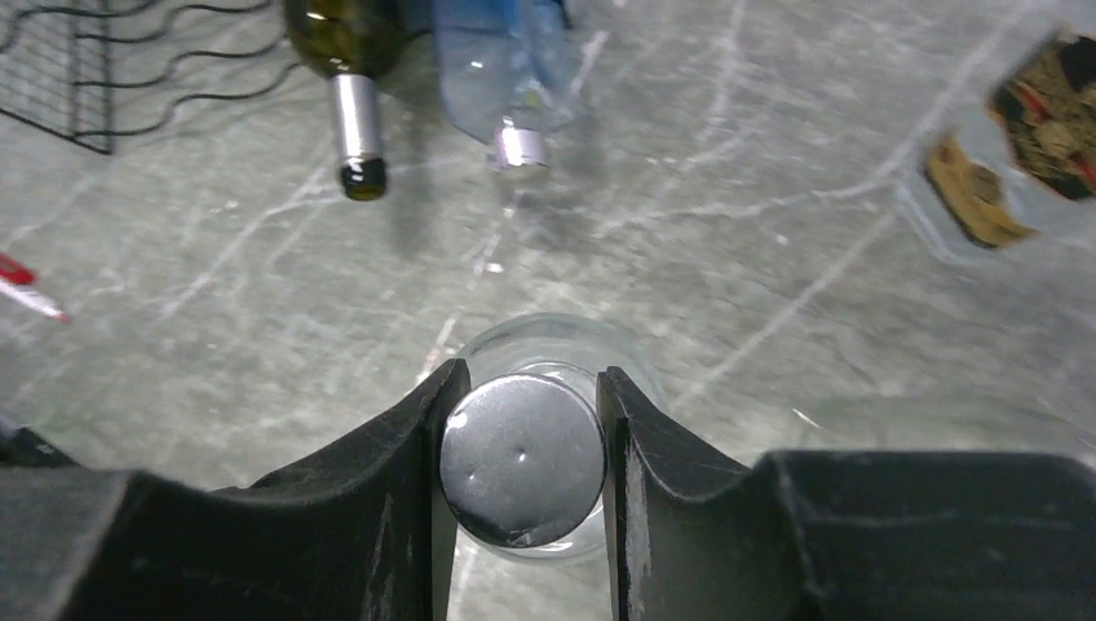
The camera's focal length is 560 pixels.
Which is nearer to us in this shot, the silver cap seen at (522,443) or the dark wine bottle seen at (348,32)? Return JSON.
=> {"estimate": "silver cap"}
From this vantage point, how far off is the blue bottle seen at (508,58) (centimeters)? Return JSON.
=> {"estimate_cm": 31.3}
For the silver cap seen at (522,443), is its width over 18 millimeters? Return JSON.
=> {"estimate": true}
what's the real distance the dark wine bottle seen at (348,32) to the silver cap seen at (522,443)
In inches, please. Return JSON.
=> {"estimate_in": 12.4}
